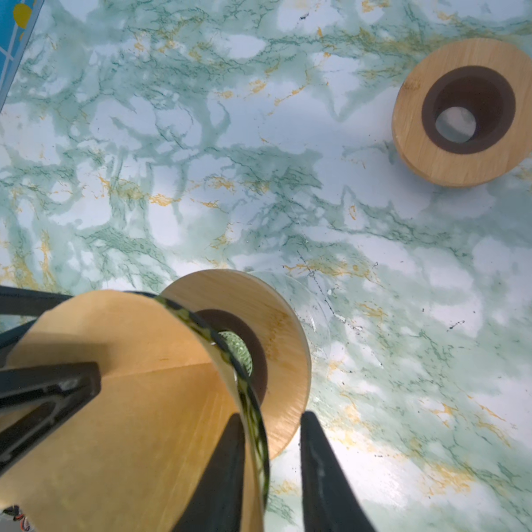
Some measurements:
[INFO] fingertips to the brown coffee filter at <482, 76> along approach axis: 18.2 centimetres
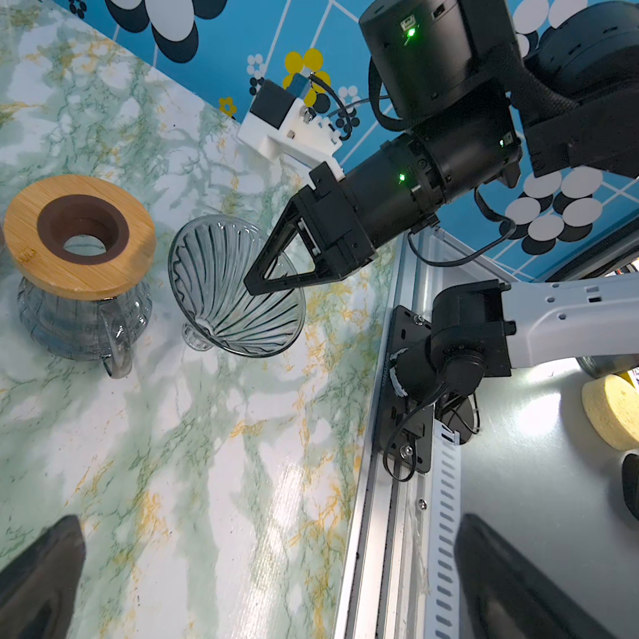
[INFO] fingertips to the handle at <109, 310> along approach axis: 19.2 centimetres
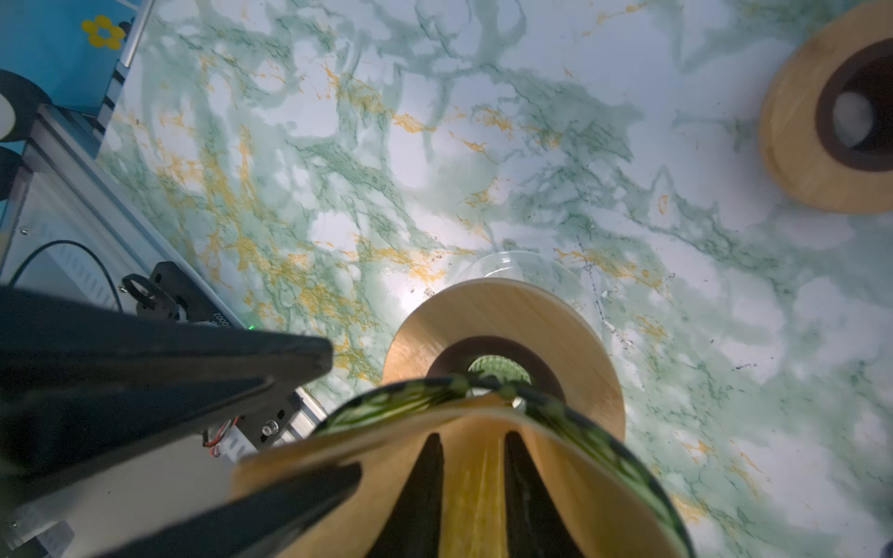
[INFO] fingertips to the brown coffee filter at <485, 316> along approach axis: 4.0 centimetres
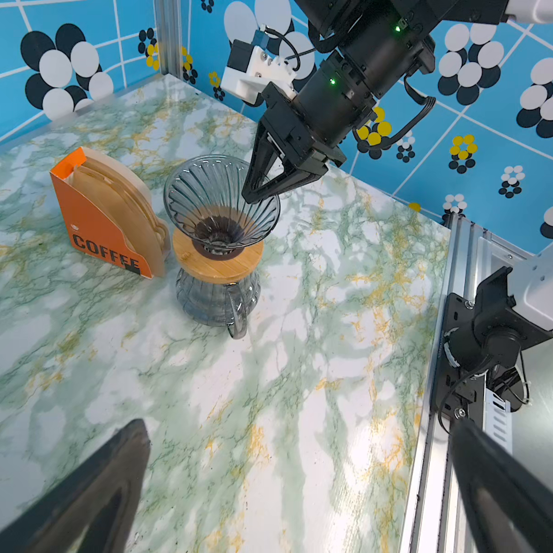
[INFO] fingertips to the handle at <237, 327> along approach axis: 25.4 centimetres
